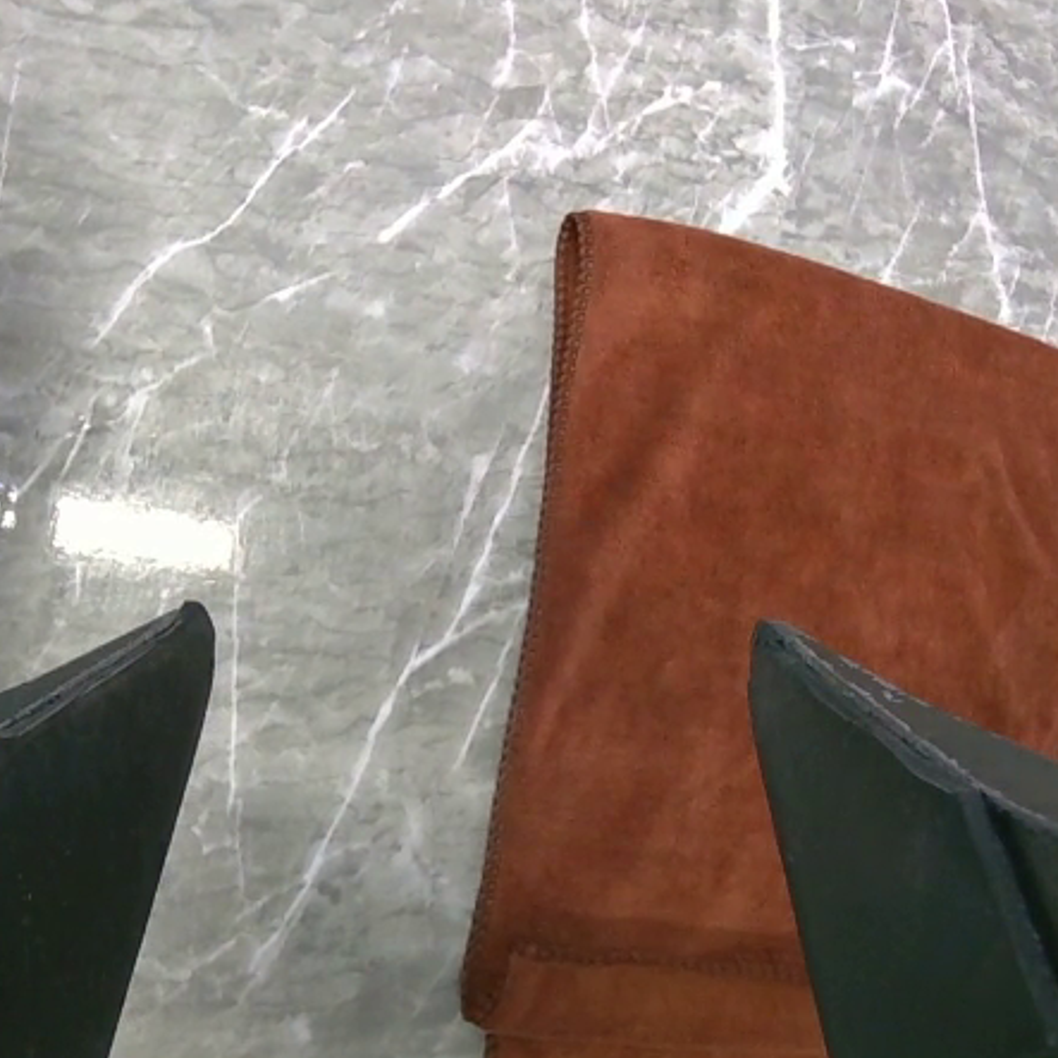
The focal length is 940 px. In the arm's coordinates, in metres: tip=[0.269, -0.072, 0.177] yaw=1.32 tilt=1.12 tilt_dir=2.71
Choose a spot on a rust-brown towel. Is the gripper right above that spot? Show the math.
Rust-brown towel: pixel (822, 450)
Spot straight below the gripper: (321, 677)
Gap right in the picture ~ 0.191 m
Gap up in the picture ~ 0.095 m
Picture right, in the arm's axes = (cos(yaw), sin(yaw)) = (cos(1.32), sin(1.32)) = (0.248, 0.969)
Picture up, in the arm's axes = (-sin(yaw), cos(yaw)) = (-0.969, 0.248)
Move = gap right * picture right + gap up * picture up = 0.191 * (0.248, 0.969) + 0.095 * (-0.969, 0.248) = (-0.045, 0.209) m
Target = tip + move = (0.269, -0.072) + (-0.045, 0.209) = (0.224, 0.137) m
Length of the move = sqrt((-0.045)**2 + 0.209**2) = 0.214 m
Lined up (within 0.02 m)? 0.214 >= 0.02, so no
